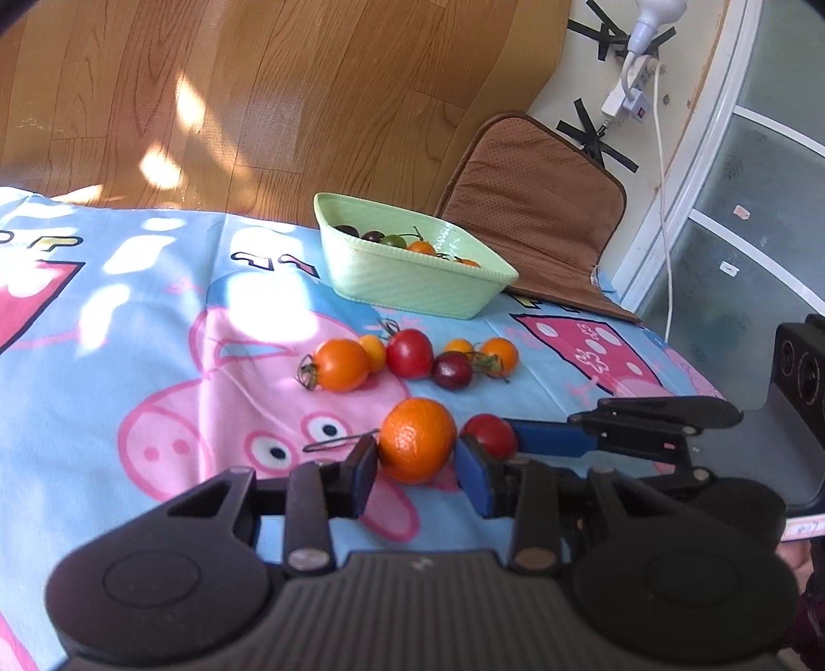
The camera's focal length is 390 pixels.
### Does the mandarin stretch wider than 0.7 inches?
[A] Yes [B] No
A

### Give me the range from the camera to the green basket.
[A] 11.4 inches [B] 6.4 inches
A

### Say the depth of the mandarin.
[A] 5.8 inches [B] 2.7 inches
A

